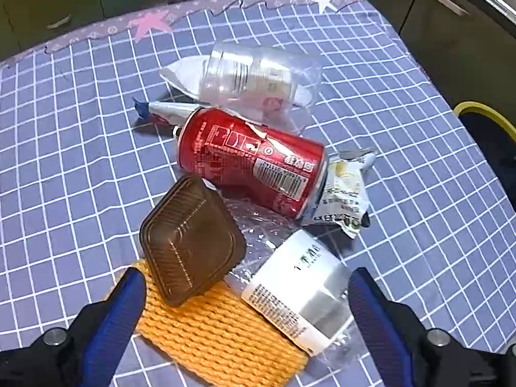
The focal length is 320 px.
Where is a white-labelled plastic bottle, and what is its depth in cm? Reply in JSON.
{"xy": [302, 292], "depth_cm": 18.7}
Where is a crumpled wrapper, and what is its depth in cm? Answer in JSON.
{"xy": [346, 188], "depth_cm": 24.3}
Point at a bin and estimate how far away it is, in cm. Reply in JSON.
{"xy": [479, 109], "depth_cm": 44.1}
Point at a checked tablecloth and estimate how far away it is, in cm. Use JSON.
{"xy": [41, 162], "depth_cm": 26.8}
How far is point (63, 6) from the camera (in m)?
1.145
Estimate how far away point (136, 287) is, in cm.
10.3
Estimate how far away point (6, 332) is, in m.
0.194
